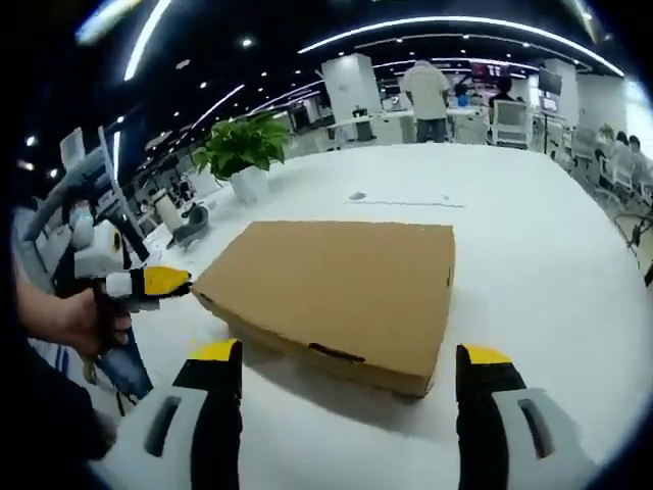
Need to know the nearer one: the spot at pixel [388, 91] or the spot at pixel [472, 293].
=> the spot at pixel [472, 293]
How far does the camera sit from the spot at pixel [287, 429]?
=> 15.4 cm
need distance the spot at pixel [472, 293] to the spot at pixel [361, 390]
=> 17.4 cm
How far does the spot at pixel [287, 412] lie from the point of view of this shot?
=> 17.0 cm
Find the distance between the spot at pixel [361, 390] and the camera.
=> 17.9 cm
